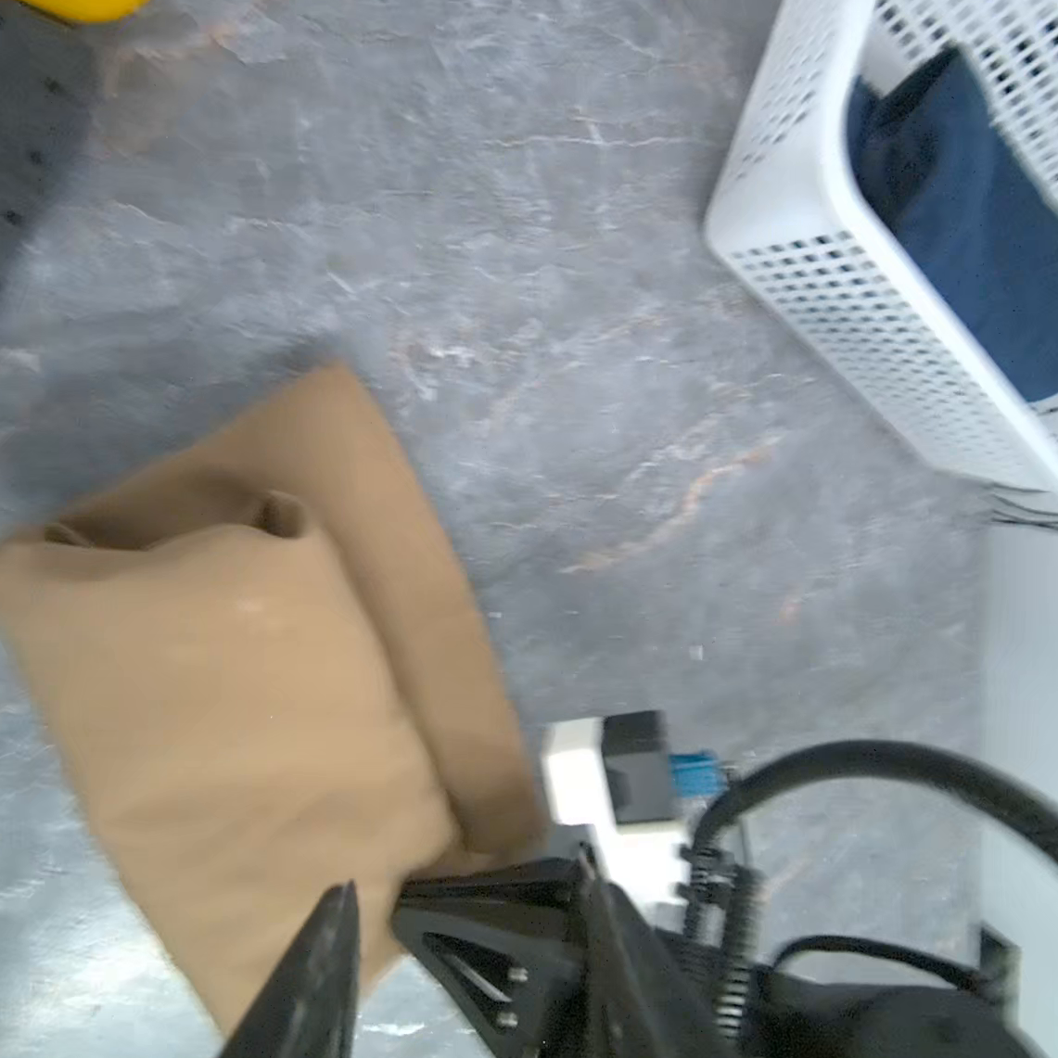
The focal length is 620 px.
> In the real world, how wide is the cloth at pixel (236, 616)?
0.164 metres
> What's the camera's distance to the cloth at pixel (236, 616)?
0.211 metres
